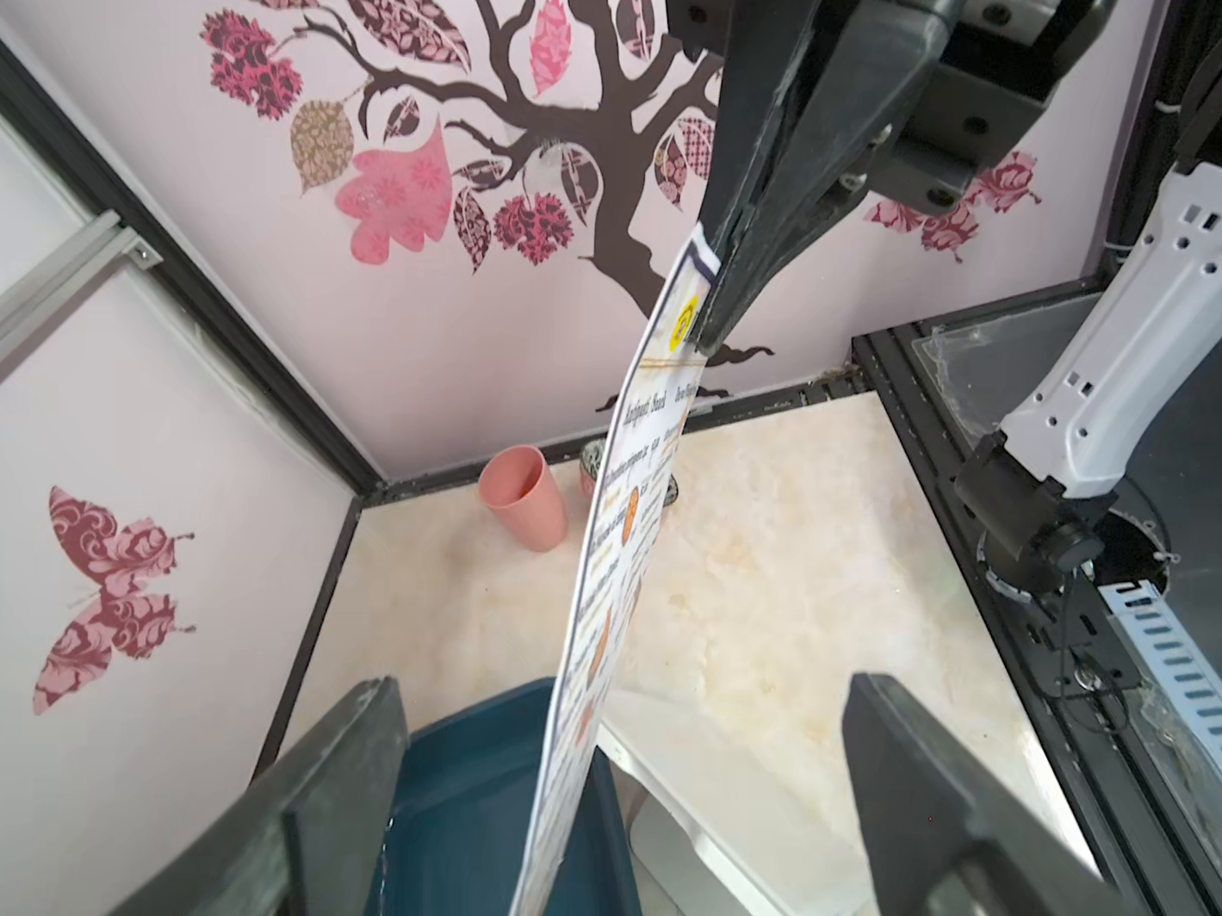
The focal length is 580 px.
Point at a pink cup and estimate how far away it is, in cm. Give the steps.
Position in the image: (538, 509)
Edges: (500, 454), (548, 549)
Size in the image = √((548 - 500)² + (549 - 454)²) = 106 px
Actual size ≈ 11.5 cm
Distance = focal length × actual size / size in the image = 580 × 11.5 / 106 = 62.9 cm
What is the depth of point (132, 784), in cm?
50.8
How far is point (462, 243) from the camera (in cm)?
64.3
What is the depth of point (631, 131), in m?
0.576
